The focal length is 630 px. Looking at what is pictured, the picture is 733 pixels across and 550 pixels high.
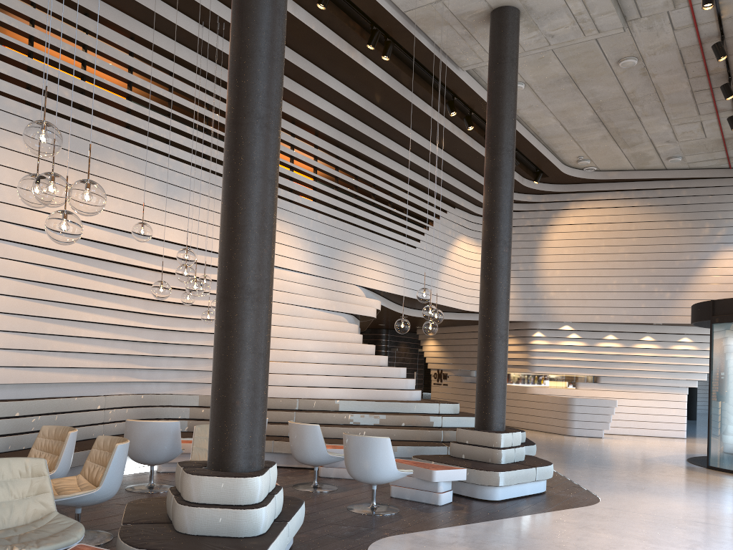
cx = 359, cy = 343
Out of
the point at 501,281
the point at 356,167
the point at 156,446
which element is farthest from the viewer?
the point at 356,167

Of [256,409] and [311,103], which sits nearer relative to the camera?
[256,409]

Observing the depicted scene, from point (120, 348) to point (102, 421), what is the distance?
951 mm

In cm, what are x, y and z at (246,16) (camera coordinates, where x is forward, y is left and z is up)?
(416, 74, 215)

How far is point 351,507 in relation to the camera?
6336 mm

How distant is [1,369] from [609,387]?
45.0 feet

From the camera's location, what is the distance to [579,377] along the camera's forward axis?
16192mm

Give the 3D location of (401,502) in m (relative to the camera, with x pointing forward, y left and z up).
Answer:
(6.73, -0.46, -1.70)

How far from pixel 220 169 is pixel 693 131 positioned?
9.04 meters

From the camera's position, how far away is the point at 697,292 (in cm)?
1408

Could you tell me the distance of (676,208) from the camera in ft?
47.0

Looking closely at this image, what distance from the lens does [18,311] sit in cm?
649

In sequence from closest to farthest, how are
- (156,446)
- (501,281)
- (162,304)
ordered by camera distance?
(156,446), (501,281), (162,304)

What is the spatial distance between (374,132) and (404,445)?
5.67m

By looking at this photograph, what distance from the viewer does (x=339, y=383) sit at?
976 centimetres

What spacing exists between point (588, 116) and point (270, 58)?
8.98 m

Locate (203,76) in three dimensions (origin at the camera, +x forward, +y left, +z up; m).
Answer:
(8.52, 2.10, 3.59)

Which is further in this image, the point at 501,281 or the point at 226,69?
the point at 226,69

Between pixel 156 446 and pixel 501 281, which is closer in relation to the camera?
pixel 156 446

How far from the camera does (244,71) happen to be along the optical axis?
414 centimetres

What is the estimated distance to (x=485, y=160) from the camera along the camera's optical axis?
797cm

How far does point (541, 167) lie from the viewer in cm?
1380

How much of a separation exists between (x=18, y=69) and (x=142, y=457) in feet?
13.5
